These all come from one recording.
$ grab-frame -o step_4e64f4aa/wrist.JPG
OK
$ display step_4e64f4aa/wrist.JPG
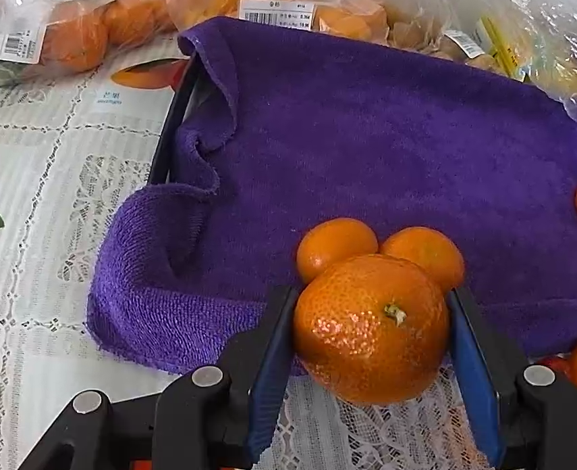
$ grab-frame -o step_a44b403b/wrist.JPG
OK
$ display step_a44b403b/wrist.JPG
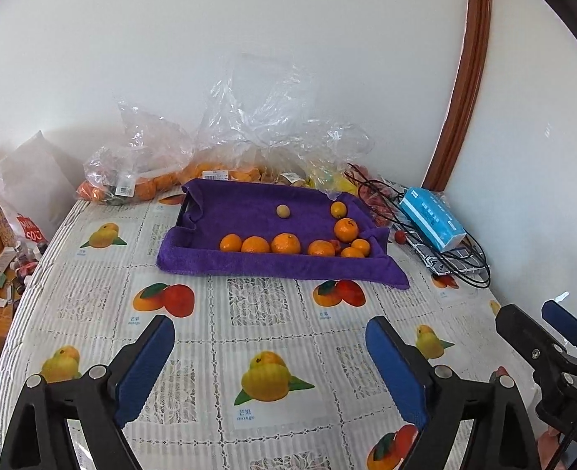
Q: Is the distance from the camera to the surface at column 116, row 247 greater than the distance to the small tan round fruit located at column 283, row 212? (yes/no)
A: No.
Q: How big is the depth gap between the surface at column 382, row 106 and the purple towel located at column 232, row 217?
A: 4.8 in.
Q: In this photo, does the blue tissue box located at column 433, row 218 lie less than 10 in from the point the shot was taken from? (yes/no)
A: No.
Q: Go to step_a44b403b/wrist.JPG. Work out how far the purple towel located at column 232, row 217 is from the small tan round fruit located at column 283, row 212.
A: 3.7 in.
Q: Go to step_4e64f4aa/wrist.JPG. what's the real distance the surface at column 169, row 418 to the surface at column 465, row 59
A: 12.6 in.
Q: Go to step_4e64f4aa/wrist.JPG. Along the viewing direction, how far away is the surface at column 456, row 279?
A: 6.6 in.
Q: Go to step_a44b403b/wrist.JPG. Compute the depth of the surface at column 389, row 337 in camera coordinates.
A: 3.6 in.
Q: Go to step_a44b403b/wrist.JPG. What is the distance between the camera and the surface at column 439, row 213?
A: 19.4 in.
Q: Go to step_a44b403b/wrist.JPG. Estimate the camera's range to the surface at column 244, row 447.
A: 7.0 in.
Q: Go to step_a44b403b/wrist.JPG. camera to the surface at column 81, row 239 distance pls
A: 13.0 in.
